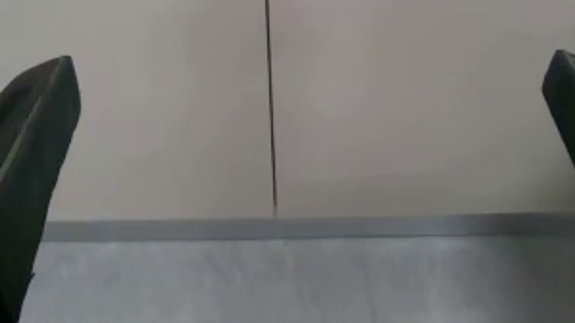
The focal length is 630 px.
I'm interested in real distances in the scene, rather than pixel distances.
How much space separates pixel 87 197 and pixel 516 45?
50.6cm

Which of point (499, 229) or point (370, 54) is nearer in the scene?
point (370, 54)

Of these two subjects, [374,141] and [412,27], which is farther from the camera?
[374,141]

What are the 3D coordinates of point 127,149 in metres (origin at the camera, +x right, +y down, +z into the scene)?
(-0.179, -0.014, 0.692)

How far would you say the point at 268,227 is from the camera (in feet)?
2.88

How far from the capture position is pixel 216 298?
32.60 inches

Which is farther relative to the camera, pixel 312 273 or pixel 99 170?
pixel 312 273

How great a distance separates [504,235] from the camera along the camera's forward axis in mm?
891

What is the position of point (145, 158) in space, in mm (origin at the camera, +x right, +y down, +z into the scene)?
(-162, -3, 705)

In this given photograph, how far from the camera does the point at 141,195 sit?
2.447ft

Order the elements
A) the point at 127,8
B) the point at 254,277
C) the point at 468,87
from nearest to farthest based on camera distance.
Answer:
the point at 127,8
the point at 468,87
the point at 254,277

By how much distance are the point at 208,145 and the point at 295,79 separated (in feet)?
0.43

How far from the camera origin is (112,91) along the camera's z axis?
0.63 metres

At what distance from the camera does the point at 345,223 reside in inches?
34.37

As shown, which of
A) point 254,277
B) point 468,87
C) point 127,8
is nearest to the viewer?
point 127,8

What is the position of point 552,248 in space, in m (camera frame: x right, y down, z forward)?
(0.361, 0.119, 0.875)

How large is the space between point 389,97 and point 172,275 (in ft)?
1.29

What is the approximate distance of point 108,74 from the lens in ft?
2.02

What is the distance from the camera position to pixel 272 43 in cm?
59.9

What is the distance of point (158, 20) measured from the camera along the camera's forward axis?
0.57 meters

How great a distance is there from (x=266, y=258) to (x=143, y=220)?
7.28 inches

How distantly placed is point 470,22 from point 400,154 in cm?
18.2

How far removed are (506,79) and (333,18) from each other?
0.20m
